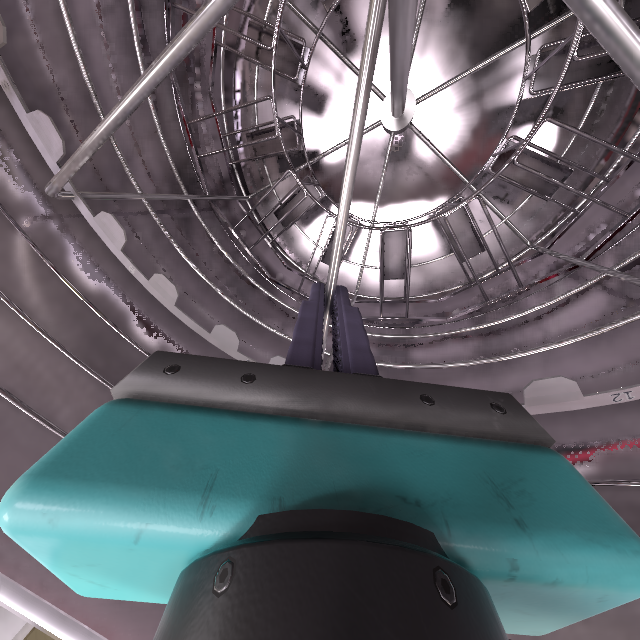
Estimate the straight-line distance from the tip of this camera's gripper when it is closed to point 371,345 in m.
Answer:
0.23

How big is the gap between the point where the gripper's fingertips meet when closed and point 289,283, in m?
0.35

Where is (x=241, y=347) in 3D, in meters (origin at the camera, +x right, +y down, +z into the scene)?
(-0.116, 0.041, 0.332)

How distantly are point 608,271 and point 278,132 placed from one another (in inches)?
18.63

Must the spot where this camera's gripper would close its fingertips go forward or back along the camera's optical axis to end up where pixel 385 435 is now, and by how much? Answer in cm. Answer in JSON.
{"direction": "back", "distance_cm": 14.8}

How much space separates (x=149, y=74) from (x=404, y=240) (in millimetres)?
429

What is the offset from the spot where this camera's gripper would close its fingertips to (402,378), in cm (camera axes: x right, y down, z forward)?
(11.4, 10.8, 12.3)

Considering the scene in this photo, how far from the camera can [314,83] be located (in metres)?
0.47

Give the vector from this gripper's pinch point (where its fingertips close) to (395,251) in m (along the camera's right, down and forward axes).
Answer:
(0.154, -0.125, 0.273)

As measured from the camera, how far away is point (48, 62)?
0.808 feet

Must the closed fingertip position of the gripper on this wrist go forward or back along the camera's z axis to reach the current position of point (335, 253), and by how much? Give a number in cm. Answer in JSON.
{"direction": "back", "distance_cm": 4.2}

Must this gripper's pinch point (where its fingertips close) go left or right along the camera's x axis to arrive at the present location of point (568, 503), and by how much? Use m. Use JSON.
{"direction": "right", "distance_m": 0.048}

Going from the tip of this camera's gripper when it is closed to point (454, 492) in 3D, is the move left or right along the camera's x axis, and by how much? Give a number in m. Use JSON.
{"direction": "right", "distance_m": 0.022}

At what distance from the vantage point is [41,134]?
21.6cm

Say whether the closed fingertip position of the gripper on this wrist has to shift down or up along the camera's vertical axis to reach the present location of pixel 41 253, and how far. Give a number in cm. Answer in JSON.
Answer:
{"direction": "up", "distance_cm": 4.5}

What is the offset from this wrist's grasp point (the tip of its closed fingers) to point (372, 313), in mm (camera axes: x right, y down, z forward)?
(117, 6, 324)

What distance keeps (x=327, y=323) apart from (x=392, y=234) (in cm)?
35.7

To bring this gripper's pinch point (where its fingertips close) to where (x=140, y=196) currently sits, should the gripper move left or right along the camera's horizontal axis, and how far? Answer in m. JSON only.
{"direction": "left", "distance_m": 0.248}

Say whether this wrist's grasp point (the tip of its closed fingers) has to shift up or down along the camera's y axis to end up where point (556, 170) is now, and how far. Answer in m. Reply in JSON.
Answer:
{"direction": "up", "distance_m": 0.218}

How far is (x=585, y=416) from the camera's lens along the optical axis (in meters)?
0.20
